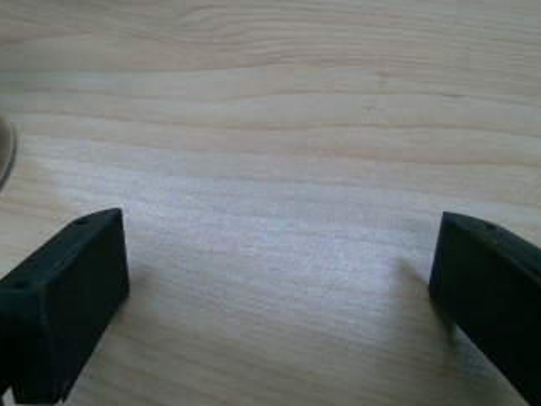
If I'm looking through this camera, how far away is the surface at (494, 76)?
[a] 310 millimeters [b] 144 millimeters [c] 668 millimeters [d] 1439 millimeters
b
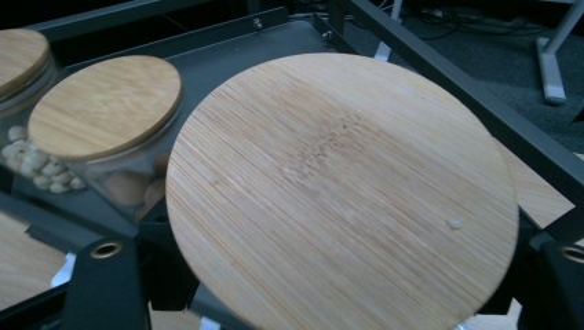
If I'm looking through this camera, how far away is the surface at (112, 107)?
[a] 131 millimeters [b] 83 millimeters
a
